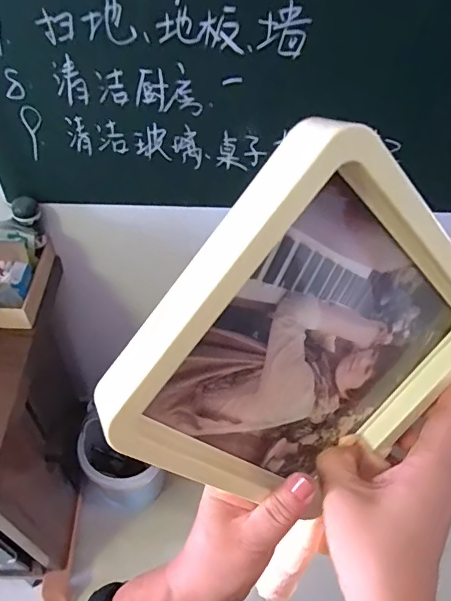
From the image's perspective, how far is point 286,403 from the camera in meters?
0.26

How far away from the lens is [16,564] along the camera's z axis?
104.2 cm

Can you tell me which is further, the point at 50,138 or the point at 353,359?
the point at 50,138

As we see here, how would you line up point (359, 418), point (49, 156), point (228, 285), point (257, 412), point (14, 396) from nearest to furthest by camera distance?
point (228, 285), point (257, 412), point (359, 418), point (14, 396), point (49, 156)

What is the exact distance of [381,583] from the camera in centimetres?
21.6

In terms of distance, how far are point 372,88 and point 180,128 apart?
32.9 cm

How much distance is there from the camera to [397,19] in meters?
0.75

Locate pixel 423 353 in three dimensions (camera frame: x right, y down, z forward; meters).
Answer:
(0.125, 0.034, 0.288)

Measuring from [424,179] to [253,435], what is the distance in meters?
0.76

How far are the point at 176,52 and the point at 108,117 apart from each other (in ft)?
0.52

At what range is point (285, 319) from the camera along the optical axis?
0.23 m

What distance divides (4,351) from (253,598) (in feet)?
2.04

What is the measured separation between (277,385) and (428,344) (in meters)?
0.11

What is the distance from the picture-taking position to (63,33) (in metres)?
0.72

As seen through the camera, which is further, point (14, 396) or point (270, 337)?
point (14, 396)

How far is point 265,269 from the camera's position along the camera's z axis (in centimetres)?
21.6

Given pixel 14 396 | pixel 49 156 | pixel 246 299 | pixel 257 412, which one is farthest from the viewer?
pixel 49 156

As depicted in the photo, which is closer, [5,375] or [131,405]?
[131,405]

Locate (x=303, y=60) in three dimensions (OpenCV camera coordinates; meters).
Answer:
(0.123, -0.376, 0.768)

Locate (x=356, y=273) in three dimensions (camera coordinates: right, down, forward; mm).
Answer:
(68, -13, 240)

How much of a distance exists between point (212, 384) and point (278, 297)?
5.6 centimetres

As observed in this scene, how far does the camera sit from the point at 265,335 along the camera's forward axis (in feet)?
0.76

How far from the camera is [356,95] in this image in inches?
32.15
